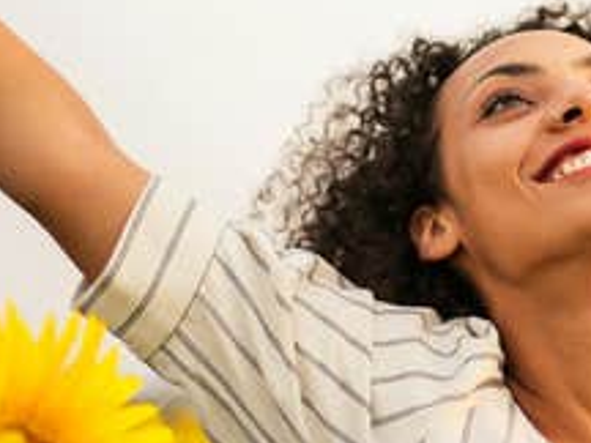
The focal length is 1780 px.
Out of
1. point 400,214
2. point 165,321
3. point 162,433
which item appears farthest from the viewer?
point 400,214

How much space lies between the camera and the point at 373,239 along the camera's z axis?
2.15 m

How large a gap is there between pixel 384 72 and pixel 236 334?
32.3 inches

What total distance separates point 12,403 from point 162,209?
411mm

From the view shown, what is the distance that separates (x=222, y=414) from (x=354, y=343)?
14cm

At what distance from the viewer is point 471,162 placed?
6.14ft

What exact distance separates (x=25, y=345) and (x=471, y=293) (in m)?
0.89

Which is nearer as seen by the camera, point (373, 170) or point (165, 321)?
point (165, 321)

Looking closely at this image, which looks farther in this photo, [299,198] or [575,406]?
[299,198]

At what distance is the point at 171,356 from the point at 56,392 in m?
0.38

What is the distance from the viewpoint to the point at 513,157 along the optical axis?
1.82 metres

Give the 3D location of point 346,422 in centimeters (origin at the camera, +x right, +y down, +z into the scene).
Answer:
(5, 18, 164)

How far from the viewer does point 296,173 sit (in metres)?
2.46

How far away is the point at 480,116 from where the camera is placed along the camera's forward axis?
75.9 inches

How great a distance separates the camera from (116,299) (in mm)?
1582

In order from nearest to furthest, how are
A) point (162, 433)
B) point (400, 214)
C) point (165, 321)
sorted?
point (162, 433) < point (165, 321) < point (400, 214)

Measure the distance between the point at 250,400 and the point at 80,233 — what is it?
0.22 meters

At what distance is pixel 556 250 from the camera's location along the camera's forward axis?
5.66 ft

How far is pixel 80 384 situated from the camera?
1.26m

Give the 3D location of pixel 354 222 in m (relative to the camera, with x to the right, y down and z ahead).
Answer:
(0.07, 0.00, 2.19)

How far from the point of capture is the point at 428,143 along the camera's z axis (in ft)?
6.95

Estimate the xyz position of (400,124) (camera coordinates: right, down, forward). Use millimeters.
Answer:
(133, -123, 2252)
